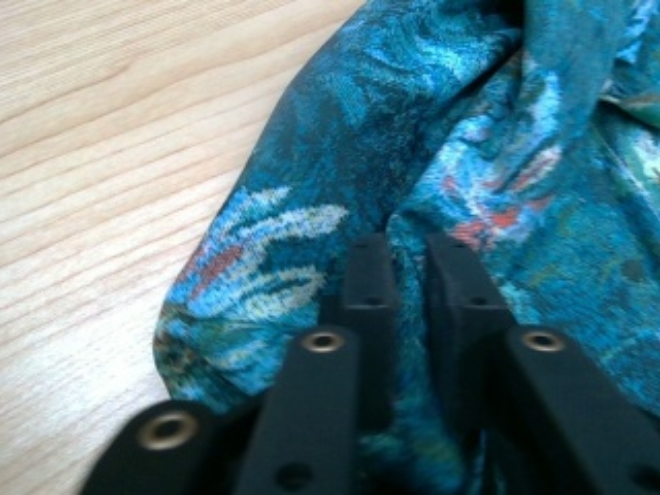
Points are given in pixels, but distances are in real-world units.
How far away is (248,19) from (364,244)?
113 millimetres

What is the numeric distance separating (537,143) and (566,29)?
0.04 metres

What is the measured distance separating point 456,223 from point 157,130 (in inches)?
3.82

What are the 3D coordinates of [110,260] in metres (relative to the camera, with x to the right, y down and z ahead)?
(-0.058, 0.004, 0.122)

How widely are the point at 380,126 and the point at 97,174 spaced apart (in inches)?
3.33

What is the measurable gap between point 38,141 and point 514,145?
0.14m

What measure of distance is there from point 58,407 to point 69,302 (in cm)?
2.6

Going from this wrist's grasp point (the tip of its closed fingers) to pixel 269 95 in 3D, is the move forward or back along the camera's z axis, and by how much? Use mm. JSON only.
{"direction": "forward", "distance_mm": 35}

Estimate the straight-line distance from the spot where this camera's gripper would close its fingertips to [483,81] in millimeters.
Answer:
63

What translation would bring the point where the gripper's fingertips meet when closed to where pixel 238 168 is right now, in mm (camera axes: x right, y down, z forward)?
(-45, -31, 22)

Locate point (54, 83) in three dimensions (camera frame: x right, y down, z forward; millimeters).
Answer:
(-90, -54, 153)

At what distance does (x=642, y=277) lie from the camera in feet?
0.32

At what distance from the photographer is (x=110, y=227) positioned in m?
0.13

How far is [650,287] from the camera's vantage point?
0.314 feet

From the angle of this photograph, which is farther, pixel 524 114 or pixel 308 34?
pixel 308 34

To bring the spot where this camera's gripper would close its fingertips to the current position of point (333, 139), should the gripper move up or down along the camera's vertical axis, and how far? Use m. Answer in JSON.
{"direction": "up", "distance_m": 0.033}

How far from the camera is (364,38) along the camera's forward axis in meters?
0.12

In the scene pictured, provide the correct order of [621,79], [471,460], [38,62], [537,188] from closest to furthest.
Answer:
[471,460] < [537,188] < [621,79] < [38,62]

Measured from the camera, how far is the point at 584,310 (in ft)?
0.31

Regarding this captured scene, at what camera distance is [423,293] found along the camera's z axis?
9.6cm

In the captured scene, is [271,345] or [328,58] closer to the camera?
[271,345]

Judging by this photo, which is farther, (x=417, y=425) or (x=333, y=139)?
(x=333, y=139)

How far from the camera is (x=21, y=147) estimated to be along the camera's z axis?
0.461ft

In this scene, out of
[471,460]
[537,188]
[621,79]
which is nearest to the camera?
[471,460]

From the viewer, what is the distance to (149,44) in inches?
6.31

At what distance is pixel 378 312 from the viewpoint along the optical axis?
2.94 inches

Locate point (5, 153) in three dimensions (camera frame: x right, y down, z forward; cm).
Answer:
(-9.6, -2.8, 14.0)
